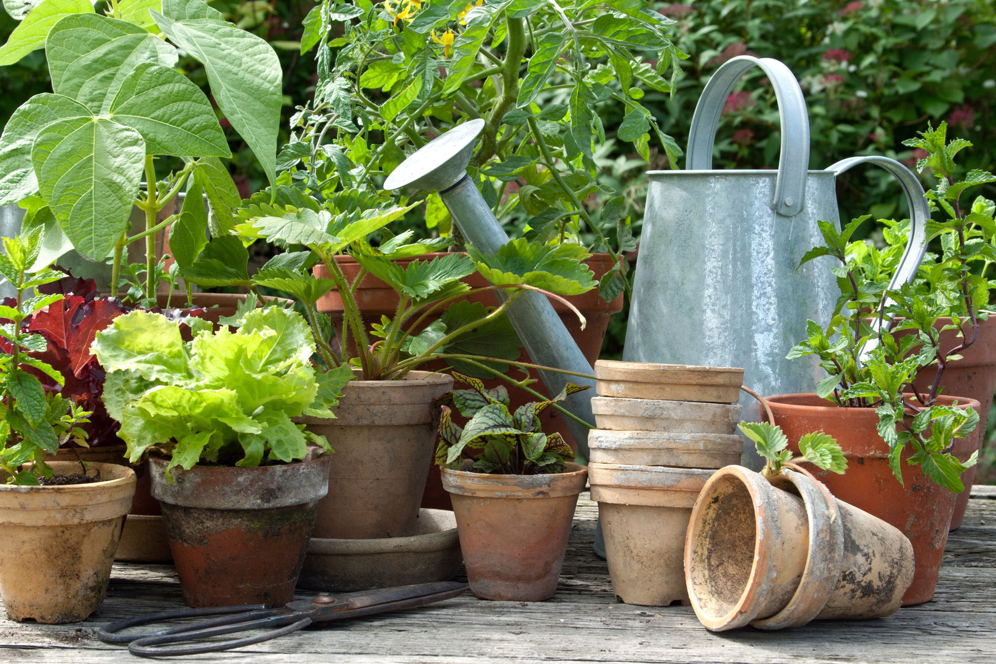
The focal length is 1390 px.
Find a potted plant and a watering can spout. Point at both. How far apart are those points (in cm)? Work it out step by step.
Potted plant: pixel (886, 374), depth ~ 110.9 cm
Watering can spout: pixel (488, 239), depth ~ 122.7 cm
Offset in the image plane ~ 33.9 cm
Depth offset = 122.7 - 110.9 = 11.8 cm
Straight-line distance = sqrt(offset in the image plane**2 + depth offset**2) = sqrt(33.9**2 + 11.8**2) = 35.9 cm
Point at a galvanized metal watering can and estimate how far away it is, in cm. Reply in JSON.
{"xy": [745, 250], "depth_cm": 122.8}
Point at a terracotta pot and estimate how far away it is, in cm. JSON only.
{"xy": [586, 337], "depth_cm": 138.6}
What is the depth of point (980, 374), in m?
1.359
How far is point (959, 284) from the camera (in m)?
1.166
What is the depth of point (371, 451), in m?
1.177
